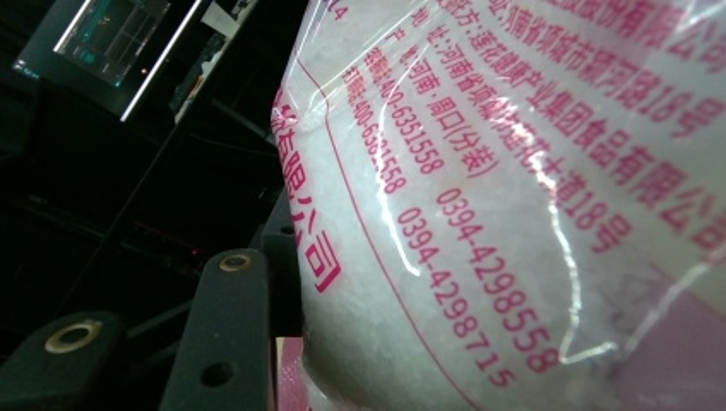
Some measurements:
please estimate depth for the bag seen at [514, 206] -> The camera is 61 mm from the bag seen at [514, 206].
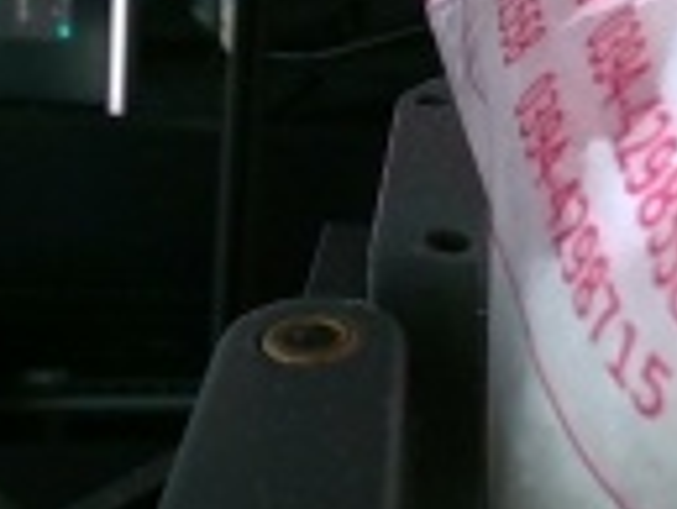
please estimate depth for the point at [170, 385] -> The camera is 1700 mm from the point at [170, 385].
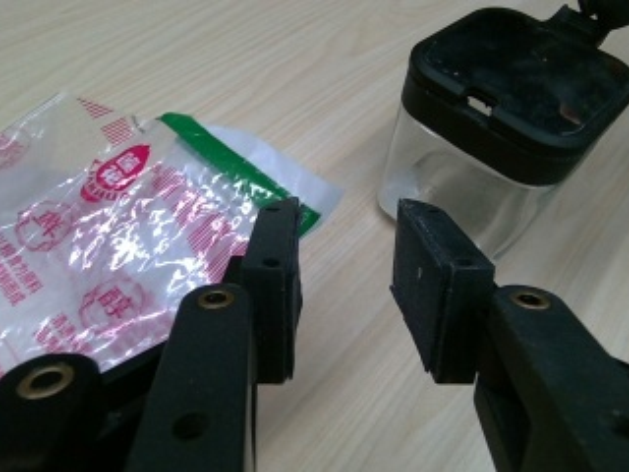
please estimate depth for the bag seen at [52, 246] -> The camera is 148 mm from the bag seen at [52, 246].
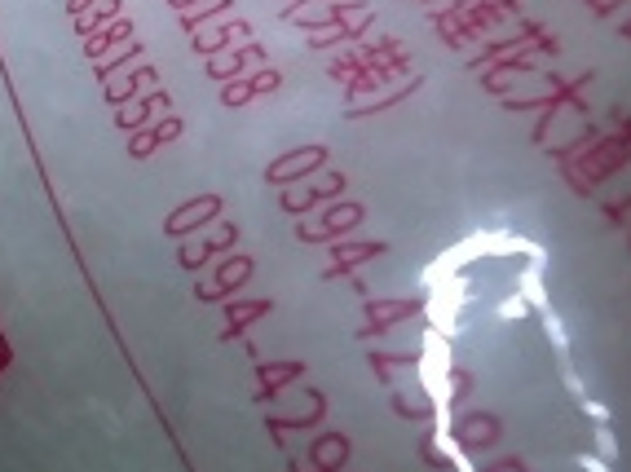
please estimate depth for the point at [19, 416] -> The camera is 69 mm from the point at [19, 416].
